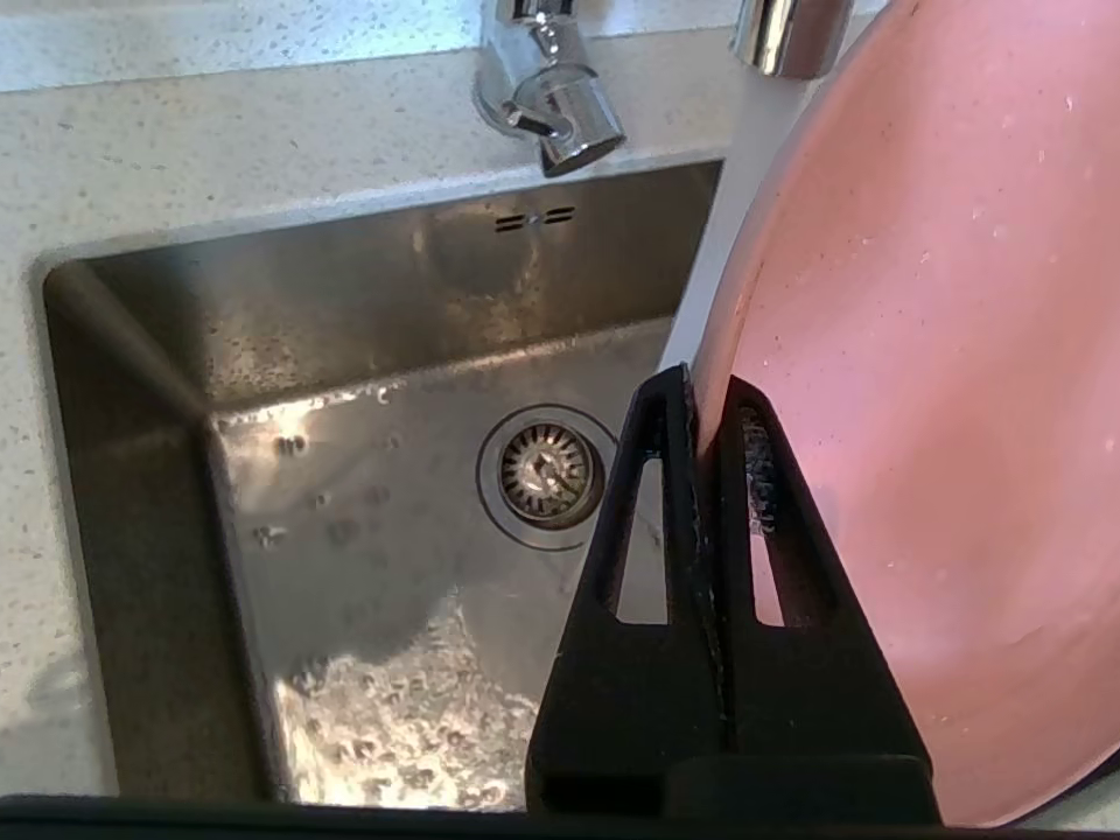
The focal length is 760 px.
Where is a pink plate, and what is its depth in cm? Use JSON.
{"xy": [1048, 264], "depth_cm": 17.5}
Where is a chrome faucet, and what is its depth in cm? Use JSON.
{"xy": [539, 89], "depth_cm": 37.0}
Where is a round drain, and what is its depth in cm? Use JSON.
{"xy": [550, 447], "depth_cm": 61.7}
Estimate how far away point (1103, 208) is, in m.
0.173
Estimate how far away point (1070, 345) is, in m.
0.188
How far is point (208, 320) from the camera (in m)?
0.455
